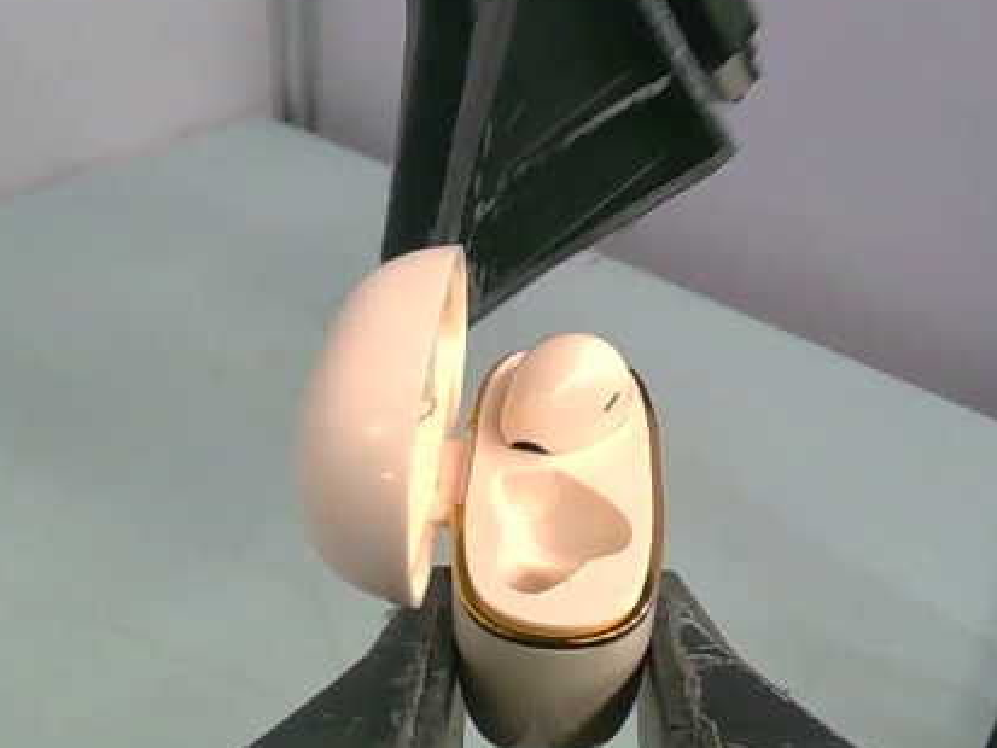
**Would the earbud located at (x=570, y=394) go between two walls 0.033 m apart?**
Yes.

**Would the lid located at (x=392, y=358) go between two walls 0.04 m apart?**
Yes.

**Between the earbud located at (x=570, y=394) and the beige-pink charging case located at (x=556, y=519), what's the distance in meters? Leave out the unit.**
0.015

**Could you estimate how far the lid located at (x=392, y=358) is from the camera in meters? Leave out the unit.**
0.107

